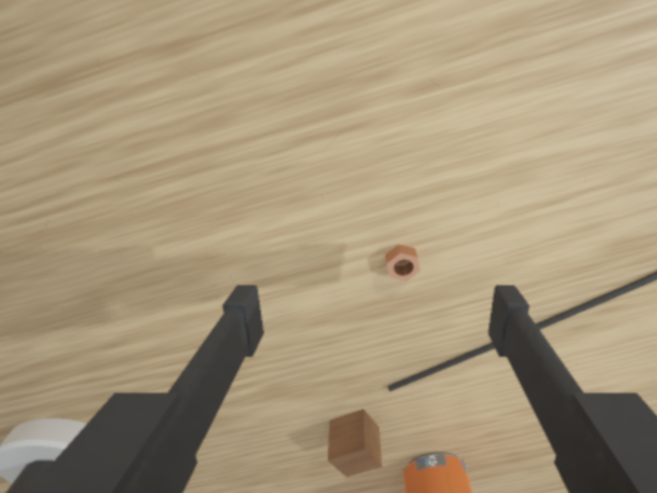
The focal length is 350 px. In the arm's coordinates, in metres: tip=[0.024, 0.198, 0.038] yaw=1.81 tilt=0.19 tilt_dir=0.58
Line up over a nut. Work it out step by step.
Nut: pixel (406, 269)
Going straight down, the gripper lands at: (369, 235)
Gap right in the picture ~ 0.023 m
Gap up in the picture ~ -0.023 m
Picture right, in the arm's axes = (cos(yaw), sin(yaw)) = (cos(1.81), sin(1.81)) = (-0.237, 0.972)
Picture up, in the arm's axes = (-sin(yaw), cos(yaw)) = (-0.972, -0.237)
Move = gap right * picture right + gap up * picture up = 0.023 * (-0.237, 0.972) + (-0.023) * (-0.972, -0.237) = (0.017, 0.028) m
New position = tip + move = (0.024, 0.198) + (0.017, 0.028) = (0.041, 0.226) m
Length of the move = sqrt(0.017**2 + 0.028**2) = 0.033 m
Lined up before the move (within 0.02 m)? 0.033 >= 0.02, so no
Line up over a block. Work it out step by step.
Block: pixel (355, 443)
Going straight down, the gripper lands at: (369, 235)
Gap right in the picture ~ -0.014 m
Gap up in the picture ~ -0.182 m
Picture right, in the arm's axes = (cos(yaw), sin(yaw)) = (cos(1.81), sin(1.81)) = (-0.237, 0.972)
Picture up, in the arm's axes = (-sin(yaw), cos(yaw)) = (-0.972, -0.237)
Move = gap right * picture right + gap up * picture up = -0.014 * (-0.237, 0.972) + (-0.182) * (-0.972, -0.237) = (0.180, 0.030) m
New position = tip + move = (0.024, 0.198) + (0.180, 0.030) = (0.204, 0.228) m
Length of the move = sqrt(0.180**2 + 0.030**2) = 0.182 m
Lined up before the move (within 0.02 m)? 0.182 >= 0.02, so no
